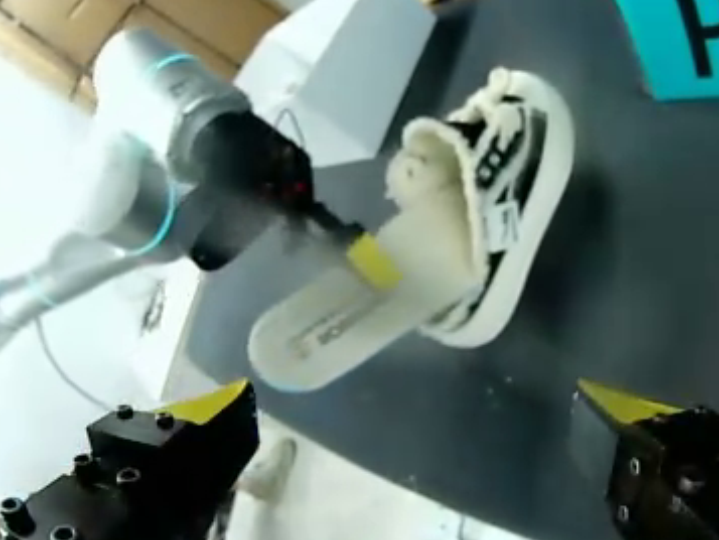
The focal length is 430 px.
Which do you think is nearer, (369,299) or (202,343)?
(369,299)

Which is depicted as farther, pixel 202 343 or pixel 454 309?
pixel 202 343

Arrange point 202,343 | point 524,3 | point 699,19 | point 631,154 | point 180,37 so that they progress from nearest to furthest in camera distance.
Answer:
point 699,19 → point 631,154 → point 524,3 → point 202,343 → point 180,37

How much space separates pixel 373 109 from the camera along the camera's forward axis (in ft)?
1.782

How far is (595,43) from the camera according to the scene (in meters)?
0.355

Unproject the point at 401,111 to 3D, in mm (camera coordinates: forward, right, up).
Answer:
(555, 55, 216)

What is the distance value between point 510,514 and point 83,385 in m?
1.612

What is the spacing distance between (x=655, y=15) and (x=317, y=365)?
34.7 centimetres

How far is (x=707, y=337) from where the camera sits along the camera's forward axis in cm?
20.3

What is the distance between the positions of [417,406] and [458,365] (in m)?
0.051

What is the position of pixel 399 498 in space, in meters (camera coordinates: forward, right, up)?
(1.142, 0.100, -0.684)

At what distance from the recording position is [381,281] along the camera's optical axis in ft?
0.931

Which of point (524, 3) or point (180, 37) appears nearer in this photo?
point (524, 3)

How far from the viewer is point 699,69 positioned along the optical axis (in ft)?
0.744

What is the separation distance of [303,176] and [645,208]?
0.838 ft

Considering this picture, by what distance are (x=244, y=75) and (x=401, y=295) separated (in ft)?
2.252

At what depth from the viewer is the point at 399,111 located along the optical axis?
558 mm

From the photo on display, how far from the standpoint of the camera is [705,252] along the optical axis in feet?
0.723

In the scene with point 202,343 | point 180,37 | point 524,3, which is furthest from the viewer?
point 180,37

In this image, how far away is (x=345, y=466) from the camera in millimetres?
1346

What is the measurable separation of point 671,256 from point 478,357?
0.170 m

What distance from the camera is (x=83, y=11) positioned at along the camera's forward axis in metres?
1.092

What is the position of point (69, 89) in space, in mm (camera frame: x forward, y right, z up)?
(1156, -1055, 600)
